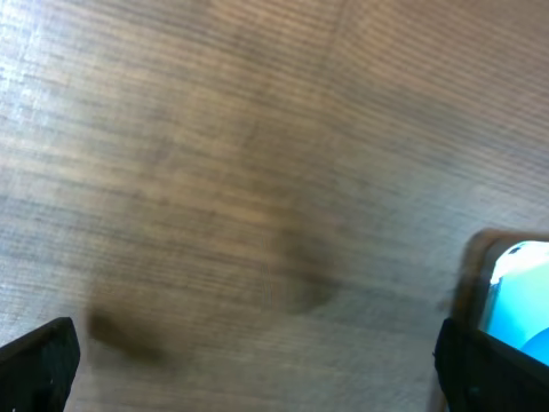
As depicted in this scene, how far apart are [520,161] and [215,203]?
10.1cm

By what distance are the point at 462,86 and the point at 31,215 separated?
13.0 cm

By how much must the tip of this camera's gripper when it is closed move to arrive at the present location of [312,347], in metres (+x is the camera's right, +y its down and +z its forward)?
(0.017, 0.012, 0.025)

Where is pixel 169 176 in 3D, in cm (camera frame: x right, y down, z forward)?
(-2.9, -0.8, 10.1)

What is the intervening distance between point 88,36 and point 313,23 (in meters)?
0.059

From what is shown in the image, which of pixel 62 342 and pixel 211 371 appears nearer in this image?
pixel 62 342

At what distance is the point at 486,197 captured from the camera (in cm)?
12.4

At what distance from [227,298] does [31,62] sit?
8.1 cm

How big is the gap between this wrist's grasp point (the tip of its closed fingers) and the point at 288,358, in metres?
0.030

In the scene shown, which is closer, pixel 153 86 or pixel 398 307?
pixel 153 86

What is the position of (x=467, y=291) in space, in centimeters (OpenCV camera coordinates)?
(6.6, 2.9, 12.9)

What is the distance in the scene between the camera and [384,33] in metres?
0.107

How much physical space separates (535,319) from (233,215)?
0.354 feet

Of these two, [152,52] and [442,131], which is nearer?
[152,52]

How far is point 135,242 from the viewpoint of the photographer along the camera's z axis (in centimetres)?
10.2

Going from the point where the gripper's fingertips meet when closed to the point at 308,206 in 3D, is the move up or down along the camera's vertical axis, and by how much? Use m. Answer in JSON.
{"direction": "up", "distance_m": 0.034}

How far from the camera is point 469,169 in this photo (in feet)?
0.396

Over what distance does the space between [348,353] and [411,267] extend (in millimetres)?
35

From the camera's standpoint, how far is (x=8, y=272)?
97 millimetres

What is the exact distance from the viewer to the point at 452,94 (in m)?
0.115

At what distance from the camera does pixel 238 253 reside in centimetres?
10.9

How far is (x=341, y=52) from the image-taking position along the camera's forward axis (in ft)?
0.345

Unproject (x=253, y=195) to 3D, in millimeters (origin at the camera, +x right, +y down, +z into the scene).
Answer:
(-6, -3, 107)

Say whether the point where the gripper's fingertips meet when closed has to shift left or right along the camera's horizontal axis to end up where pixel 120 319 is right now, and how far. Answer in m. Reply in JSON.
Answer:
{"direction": "left", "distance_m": 0.040}

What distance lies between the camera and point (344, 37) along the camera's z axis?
10.5 cm
